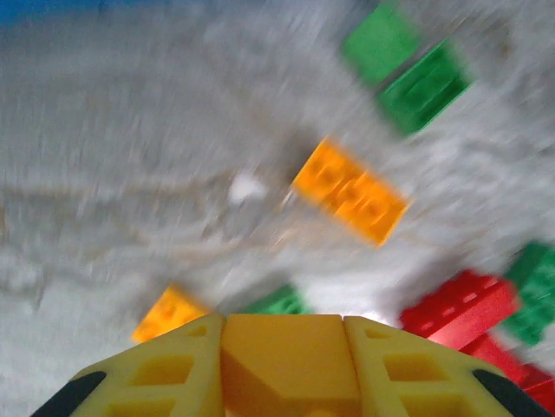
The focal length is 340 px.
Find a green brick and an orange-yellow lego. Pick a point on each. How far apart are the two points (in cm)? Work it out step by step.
Green brick: pixel (434, 82), depth ≈ 19.8 cm
Orange-yellow lego: pixel (332, 180), depth ≈ 19.1 cm
Difference in the image plane ≈ 8.4 cm
Depth difference = 19.8 − 19.1 = 0.7 cm
Total distance = √(difference in the image plane² + depth difference²) = √(8.4² + 0.7²) = 8.4 cm
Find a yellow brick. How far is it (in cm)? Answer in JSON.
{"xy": [286, 364], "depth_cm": 7.0}
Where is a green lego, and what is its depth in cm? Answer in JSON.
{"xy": [284, 301], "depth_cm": 19.7}
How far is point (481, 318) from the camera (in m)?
0.199
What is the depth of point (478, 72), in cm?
22.6
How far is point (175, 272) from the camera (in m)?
0.200
